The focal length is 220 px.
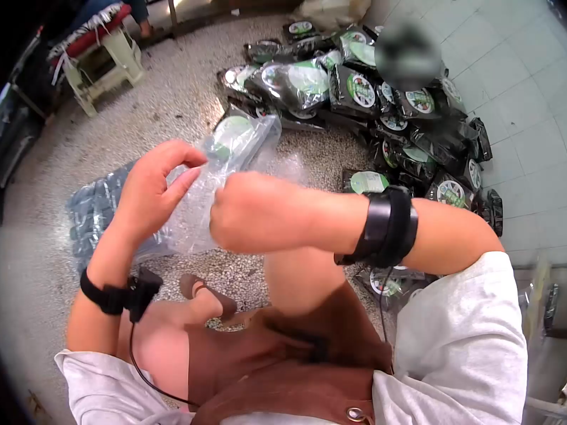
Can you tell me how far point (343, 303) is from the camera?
338mm

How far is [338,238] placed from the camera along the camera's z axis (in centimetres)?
18.8

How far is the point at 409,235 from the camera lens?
17.3 centimetres

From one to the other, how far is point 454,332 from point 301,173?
777mm

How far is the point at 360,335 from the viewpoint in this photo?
0.327 m

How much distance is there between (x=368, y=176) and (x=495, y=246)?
674 mm

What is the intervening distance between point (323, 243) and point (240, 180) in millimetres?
96

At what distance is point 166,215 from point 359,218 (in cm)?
18.7

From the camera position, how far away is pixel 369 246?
0.186 m

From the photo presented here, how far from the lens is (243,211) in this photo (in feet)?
0.616

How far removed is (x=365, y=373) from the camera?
201mm

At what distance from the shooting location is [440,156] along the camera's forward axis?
2.095ft

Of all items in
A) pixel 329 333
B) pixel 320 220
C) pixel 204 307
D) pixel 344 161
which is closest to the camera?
pixel 320 220

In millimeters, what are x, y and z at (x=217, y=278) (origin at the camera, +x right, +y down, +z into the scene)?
(-242, 233, 737)

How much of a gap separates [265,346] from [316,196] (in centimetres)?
26.1

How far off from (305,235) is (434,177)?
0.834m

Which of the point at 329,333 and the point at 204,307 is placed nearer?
the point at 329,333

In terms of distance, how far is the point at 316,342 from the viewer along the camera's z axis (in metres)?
0.312

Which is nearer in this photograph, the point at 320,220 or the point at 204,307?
the point at 320,220

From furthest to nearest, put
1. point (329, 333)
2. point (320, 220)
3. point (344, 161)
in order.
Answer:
point (344, 161)
point (329, 333)
point (320, 220)

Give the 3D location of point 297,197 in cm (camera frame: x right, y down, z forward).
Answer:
(1.2, -1.3, 18.9)

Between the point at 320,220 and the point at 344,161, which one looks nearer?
the point at 320,220

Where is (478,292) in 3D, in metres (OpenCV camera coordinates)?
(0.179, 0.072, 0.129)
